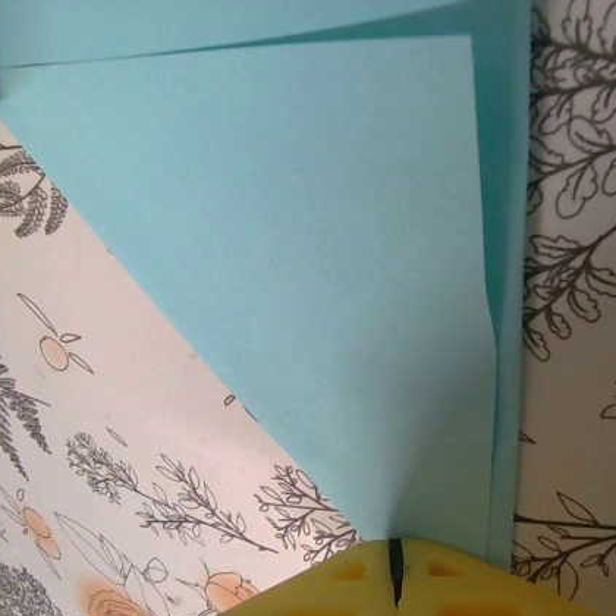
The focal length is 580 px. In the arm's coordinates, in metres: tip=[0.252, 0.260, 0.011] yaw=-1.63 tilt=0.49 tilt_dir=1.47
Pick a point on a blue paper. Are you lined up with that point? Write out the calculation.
Blue paper: at (286, 191)
Spot straight below the gripper: (402, 562)
Offset right in the picture ~ -0.016 m
Offset up in the picture ~ 0.059 m
Picture right, in the arm's axes = (cos(yaw), sin(yaw)) = (cos(-1.63), sin(-1.63)) = (-0.059, -0.998)
Picture up, in the arm's axes = (-sin(yaw), cos(yaw)) = (0.998, -0.059)
Move = offset right * picture right + offset up * picture up = -0.016 * (-0.059, -0.998) + 0.059 * (0.998, -0.059) = (0.060, 0.012) m
Target = tip + move = (0.252, 0.260) + (0.060, 0.012) = (0.312, 0.272) m
Distance to move = sqrt(0.060**2 + 0.012**2) = 0.061 m
Lined up (within 0.02 m)? 0.061 >= 0.02, so no
